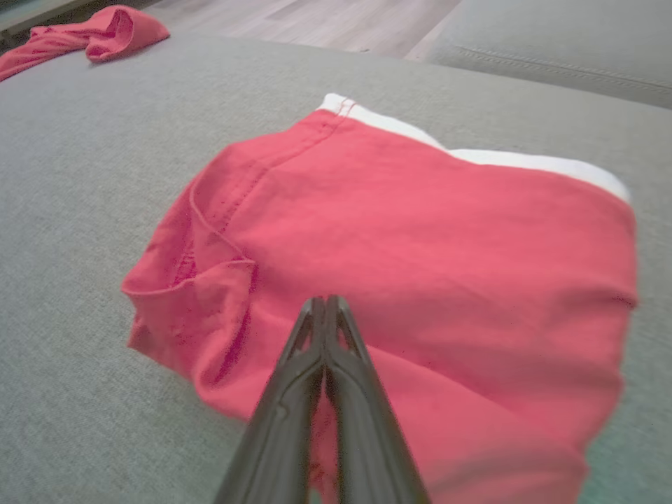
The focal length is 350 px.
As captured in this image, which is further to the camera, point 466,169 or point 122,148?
point 122,148

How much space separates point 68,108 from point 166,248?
276 mm

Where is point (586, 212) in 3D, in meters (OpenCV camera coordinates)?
(0.085, -0.013, 0.121)

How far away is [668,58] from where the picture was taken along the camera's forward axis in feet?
1.229

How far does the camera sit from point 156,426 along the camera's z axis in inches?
4.93

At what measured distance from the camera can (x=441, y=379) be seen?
9.0 centimetres

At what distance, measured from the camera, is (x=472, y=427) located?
85 mm

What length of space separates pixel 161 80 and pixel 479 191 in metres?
0.308

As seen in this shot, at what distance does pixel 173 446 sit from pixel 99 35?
0.490 metres

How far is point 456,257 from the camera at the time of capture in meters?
0.109

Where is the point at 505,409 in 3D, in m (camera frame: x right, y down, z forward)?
(0.044, 0.041, 0.087)

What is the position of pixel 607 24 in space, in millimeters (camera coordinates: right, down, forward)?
(314, -264, 415)

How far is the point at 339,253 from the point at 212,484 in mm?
92

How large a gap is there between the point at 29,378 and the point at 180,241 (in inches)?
4.12

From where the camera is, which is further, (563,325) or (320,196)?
(320,196)

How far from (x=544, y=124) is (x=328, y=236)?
0.195 meters

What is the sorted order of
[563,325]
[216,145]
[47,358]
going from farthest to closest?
[216,145] → [47,358] → [563,325]

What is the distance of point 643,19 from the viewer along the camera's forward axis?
1.357 feet

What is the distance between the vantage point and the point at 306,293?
0.107 m

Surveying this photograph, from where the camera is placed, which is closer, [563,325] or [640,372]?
[563,325]

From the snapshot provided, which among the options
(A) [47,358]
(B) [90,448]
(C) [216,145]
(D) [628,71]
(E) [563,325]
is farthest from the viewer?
(D) [628,71]

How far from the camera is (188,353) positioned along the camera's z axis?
10.8cm

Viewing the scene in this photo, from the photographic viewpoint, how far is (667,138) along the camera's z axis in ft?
0.731
